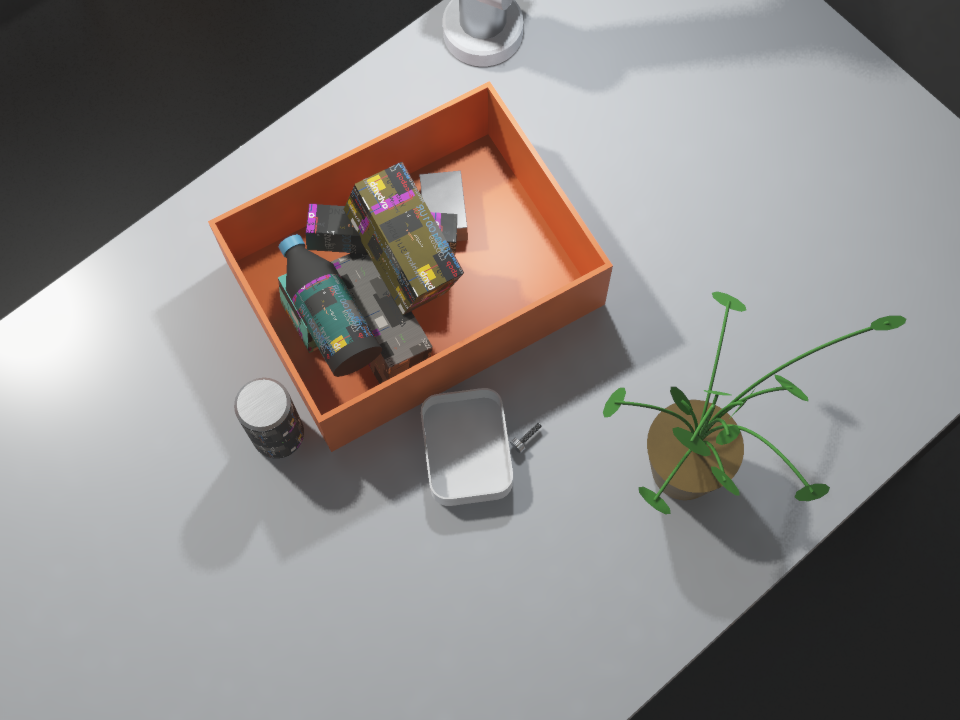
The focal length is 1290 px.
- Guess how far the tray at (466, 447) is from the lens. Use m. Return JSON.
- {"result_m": 1.60}
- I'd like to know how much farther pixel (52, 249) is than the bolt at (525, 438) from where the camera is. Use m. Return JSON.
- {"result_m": 1.13}
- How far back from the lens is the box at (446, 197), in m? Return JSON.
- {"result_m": 1.68}
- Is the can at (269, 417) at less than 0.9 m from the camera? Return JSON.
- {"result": false}
